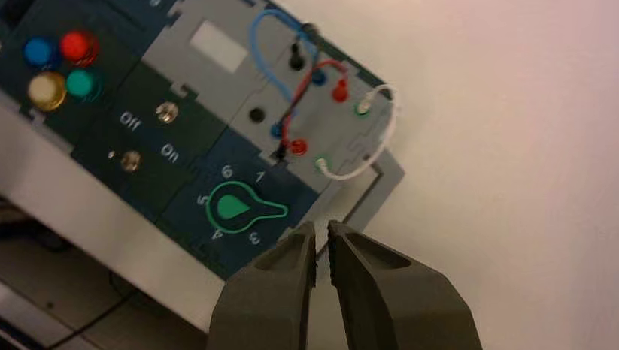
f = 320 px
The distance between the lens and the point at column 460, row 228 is 354mm.
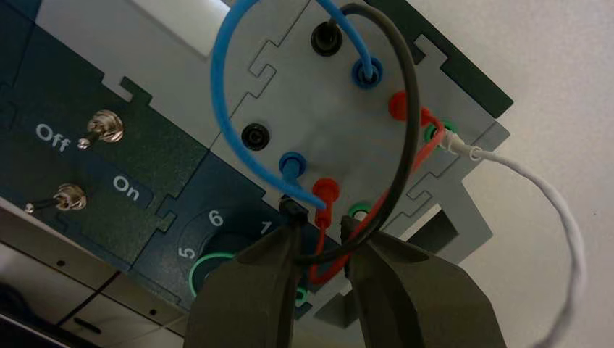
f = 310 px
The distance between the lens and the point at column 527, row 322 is 287mm.
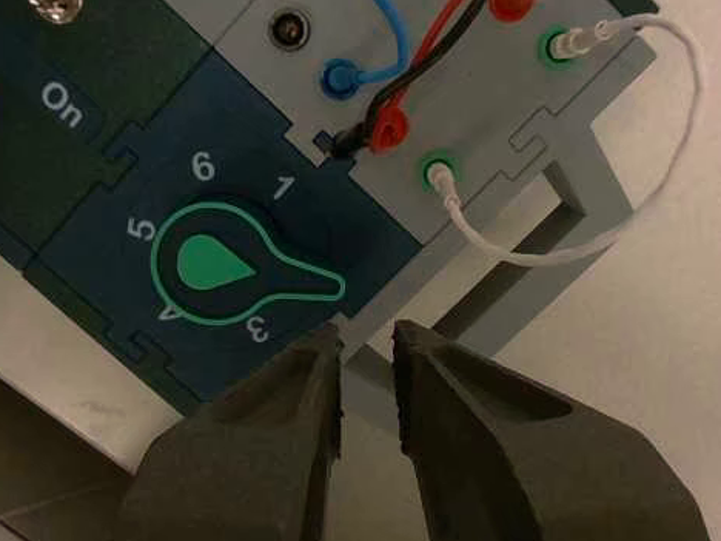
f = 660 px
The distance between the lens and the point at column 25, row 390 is 346mm.
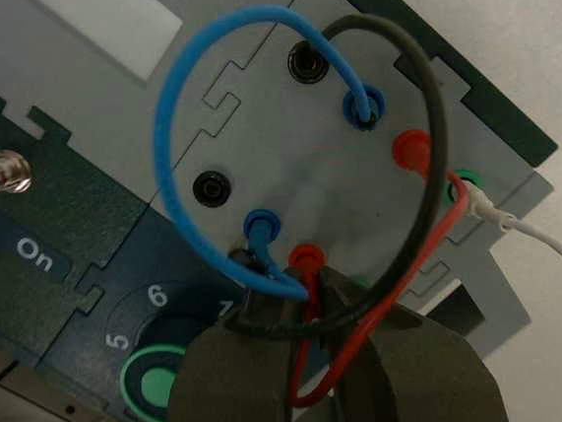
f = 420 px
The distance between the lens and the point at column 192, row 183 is 155mm.
